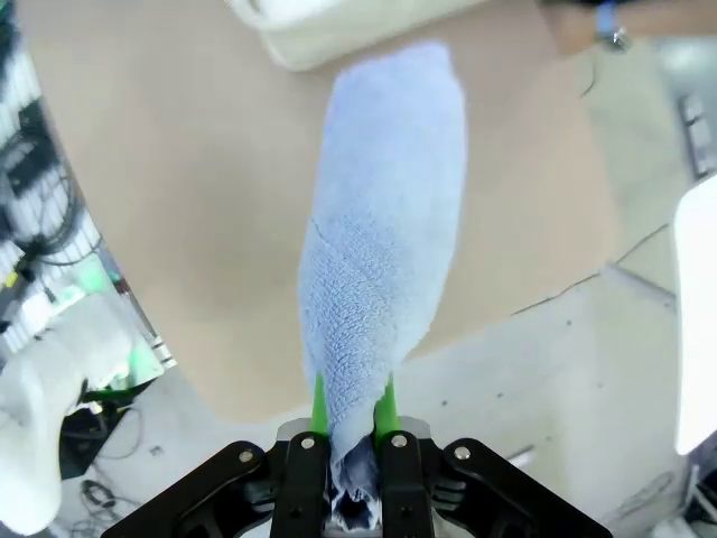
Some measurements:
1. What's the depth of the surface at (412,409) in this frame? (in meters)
1.611
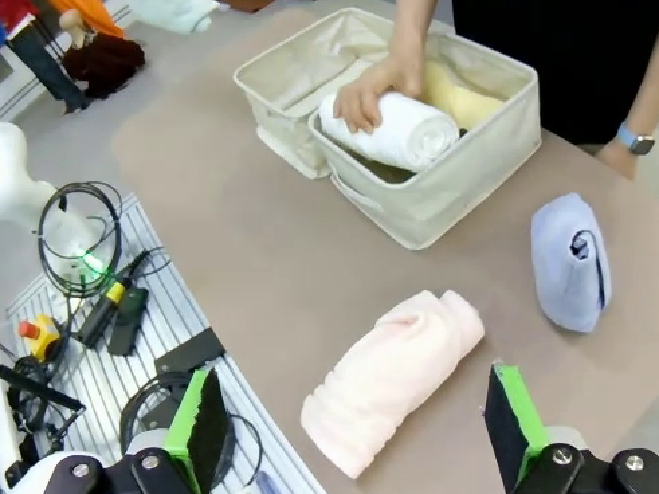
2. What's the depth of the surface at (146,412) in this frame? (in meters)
0.812
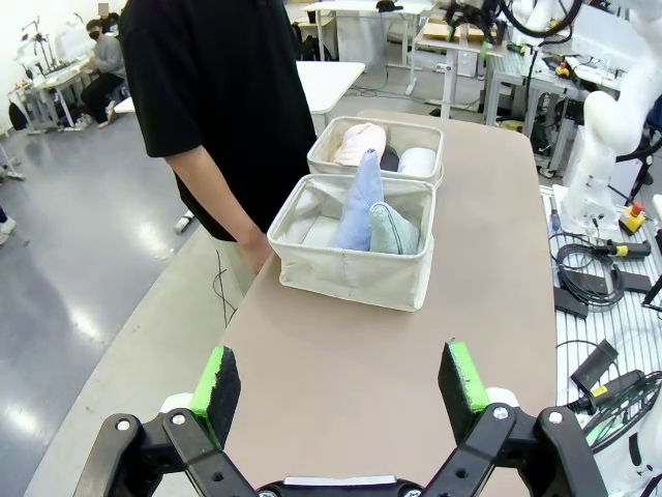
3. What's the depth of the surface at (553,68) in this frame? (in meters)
1.993
